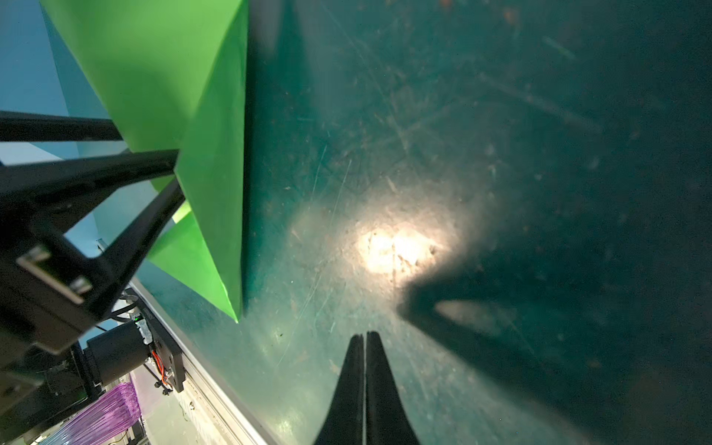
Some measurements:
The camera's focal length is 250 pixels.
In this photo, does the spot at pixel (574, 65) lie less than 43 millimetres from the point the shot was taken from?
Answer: no
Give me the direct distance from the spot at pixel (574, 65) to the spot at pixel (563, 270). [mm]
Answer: 50 millimetres
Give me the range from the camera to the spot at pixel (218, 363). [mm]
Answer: 253 millimetres
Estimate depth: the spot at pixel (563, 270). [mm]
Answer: 70 millimetres
